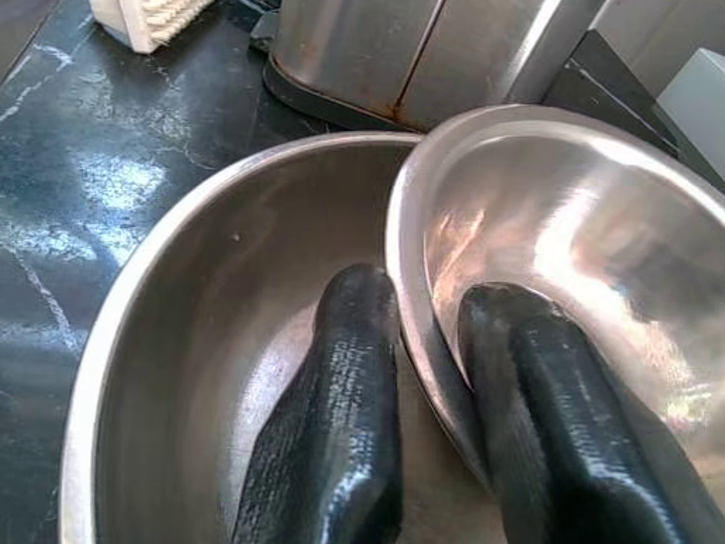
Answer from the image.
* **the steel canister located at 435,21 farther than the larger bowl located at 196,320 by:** 8.1 cm
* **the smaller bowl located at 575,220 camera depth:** 16.9 cm
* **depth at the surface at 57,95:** 18.2 cm
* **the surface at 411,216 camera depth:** 11.8 cm
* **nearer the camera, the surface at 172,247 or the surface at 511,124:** the surface at 172,247
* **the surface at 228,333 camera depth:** 13.2 cm
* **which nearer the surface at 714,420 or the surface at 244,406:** the surface at 244,406
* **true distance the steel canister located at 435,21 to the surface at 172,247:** 14.3 cm
